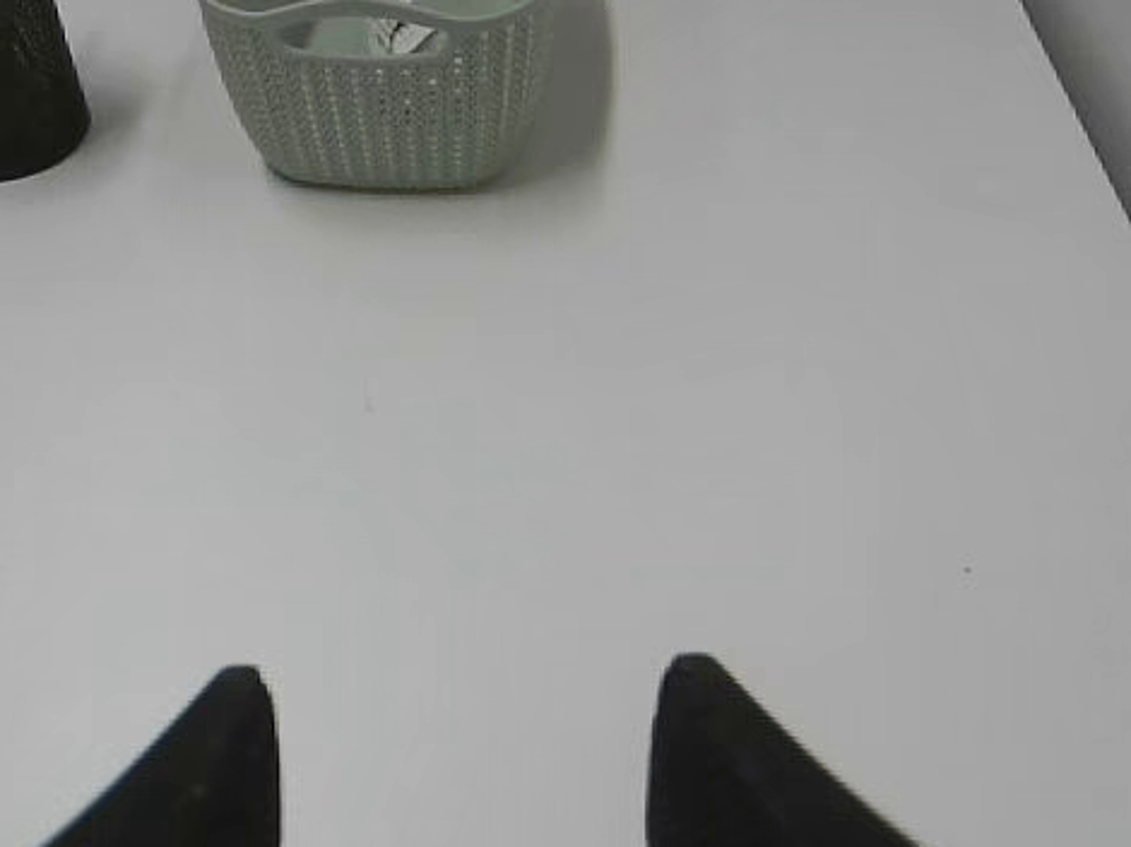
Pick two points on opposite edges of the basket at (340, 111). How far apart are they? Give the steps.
Real size: about 13.4 cm
Edges: (224, 81), (545, 81)
Size in pixels = 545 - 224 = 321 px
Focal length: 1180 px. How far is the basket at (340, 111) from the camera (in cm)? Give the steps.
Distance = focal length * real size / size in pixels = 1180 * 13.4 / 321 = 49.3 cm
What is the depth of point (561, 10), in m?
0.61
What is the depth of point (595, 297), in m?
0.48
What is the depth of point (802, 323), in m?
0.47
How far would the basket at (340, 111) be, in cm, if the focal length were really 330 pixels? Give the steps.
Distance = focal length * real size / size in pixels = 330 * 13.4 / 321 = 13.8 cm
